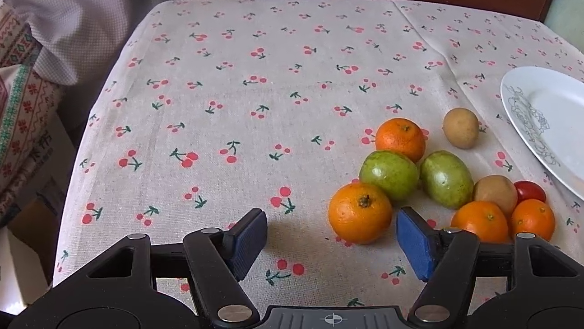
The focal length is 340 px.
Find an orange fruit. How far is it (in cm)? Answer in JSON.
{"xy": [360, 209], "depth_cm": 15.5}
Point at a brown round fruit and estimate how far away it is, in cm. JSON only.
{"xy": [495, 189], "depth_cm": 17.7}
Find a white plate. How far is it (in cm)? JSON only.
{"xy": [560, 117], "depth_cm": 27.1}
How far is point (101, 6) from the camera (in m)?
0.37
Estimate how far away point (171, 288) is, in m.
0.13
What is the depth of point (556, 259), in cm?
7.4
